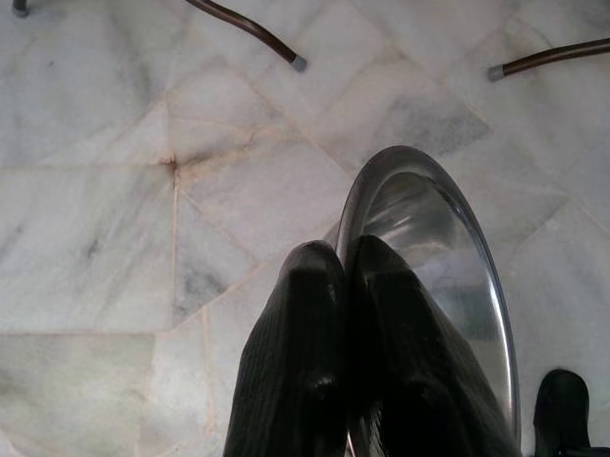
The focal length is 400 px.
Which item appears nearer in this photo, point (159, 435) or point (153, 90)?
point (159, 435)

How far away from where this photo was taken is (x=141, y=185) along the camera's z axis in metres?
0.766

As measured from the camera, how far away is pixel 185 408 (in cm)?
67.6

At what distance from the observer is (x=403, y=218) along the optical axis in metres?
0.170

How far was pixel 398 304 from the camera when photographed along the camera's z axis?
6.7 cm

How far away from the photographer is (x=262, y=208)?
2.401 ft

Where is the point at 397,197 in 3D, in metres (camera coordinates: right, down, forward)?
(0.038, -0.013, 0.163)

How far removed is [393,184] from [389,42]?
0.740 meters

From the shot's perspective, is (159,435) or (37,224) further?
(37,224)

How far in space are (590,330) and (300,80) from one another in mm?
679

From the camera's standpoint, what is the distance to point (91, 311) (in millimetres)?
728

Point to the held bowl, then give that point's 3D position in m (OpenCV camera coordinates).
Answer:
(434, 277), at (0.060, 0.023, 0.183)

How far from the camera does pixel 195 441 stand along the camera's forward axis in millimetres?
663

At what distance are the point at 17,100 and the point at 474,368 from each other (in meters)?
1.058

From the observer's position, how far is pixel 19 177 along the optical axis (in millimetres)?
806

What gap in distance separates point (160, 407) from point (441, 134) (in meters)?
0.699

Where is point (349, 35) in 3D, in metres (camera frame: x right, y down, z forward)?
(0.089, -0.392, 0.797)
